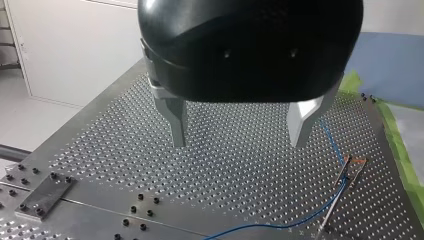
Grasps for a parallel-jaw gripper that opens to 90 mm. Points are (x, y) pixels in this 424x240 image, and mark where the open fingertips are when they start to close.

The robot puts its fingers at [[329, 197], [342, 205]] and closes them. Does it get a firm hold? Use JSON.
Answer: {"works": true}

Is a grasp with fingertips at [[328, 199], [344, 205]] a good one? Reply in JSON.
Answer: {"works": true}

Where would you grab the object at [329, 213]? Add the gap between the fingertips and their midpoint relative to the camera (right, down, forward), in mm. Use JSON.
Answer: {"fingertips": [[328, 196], [344, 206]], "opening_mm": 29, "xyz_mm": [206, 122, 520]}

